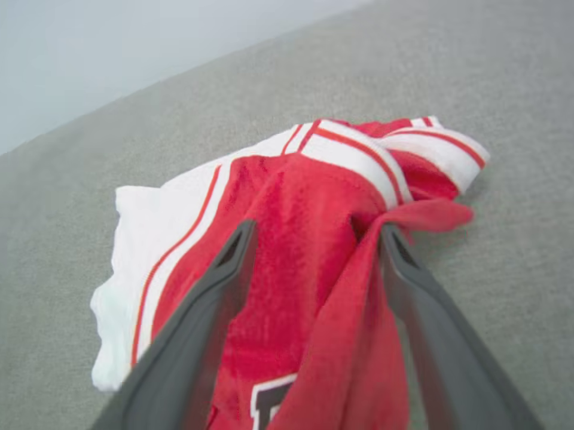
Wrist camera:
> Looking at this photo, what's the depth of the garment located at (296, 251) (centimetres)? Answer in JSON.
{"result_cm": 11.5}
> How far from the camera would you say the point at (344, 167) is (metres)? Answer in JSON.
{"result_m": 0.124}
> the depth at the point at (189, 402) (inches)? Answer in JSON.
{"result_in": 2.4}
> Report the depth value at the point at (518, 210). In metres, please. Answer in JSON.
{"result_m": 0.142}
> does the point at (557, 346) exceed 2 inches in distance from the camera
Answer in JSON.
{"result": true}
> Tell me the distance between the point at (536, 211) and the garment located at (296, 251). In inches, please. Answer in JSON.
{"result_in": 5.0}
